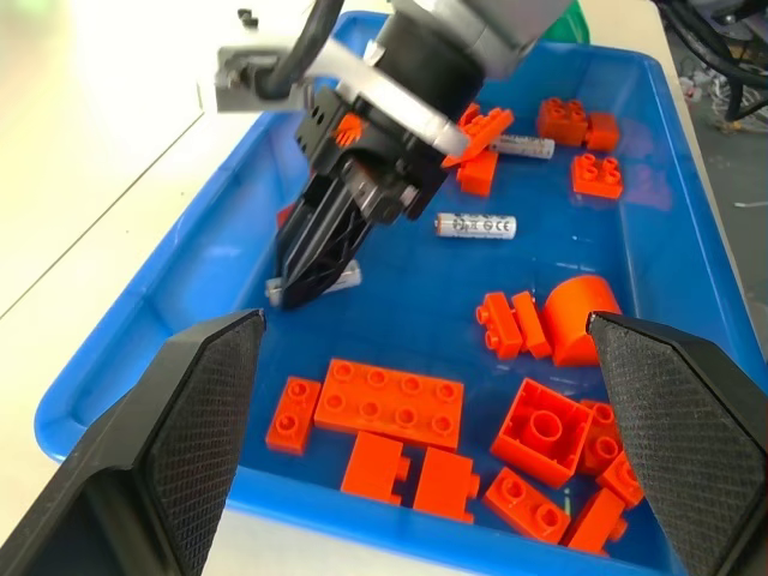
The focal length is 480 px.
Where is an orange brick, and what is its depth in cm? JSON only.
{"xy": [406, 407], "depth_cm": 19.4}
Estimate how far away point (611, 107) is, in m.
0.347
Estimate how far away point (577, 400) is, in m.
0.213
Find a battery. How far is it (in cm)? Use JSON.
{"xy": [449, 225], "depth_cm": 26.7}
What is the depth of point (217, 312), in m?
0.221
